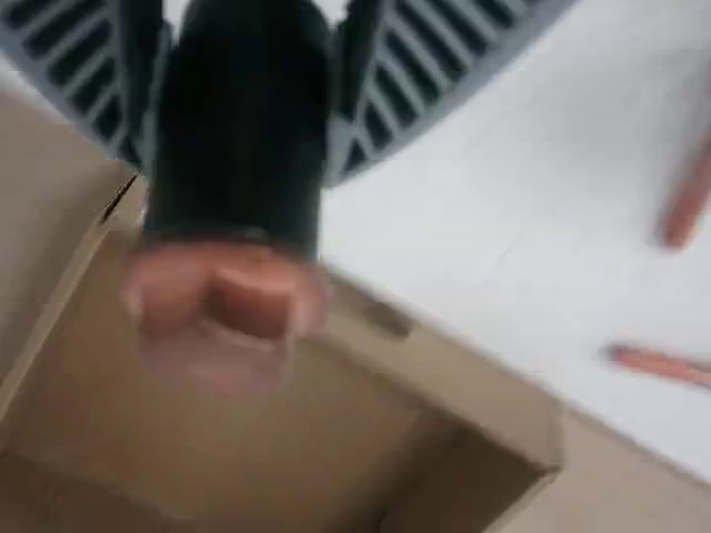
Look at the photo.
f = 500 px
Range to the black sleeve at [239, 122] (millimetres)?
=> 105 mm
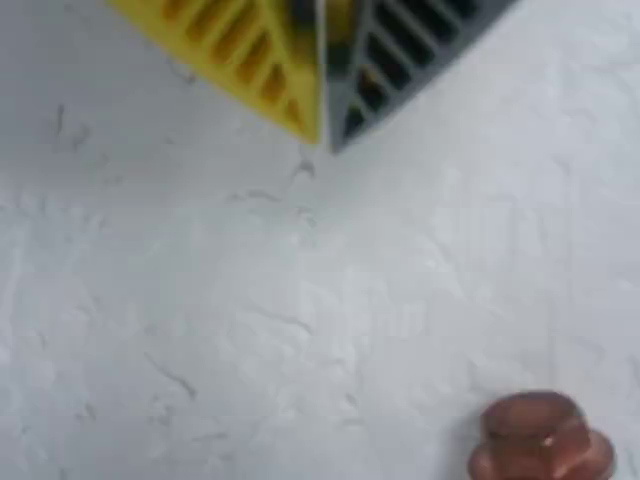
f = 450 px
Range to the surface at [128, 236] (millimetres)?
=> 148 mm
